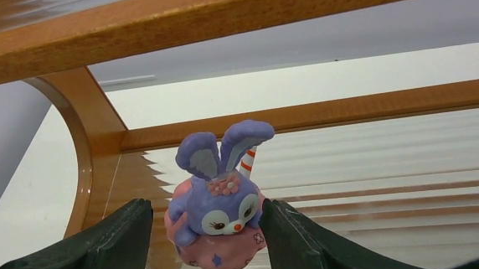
Is the purple bunny at column 221, row 203 less than 3 centimetres from the gripper's fingertips? Write 1 for yes and 0 for no.
1
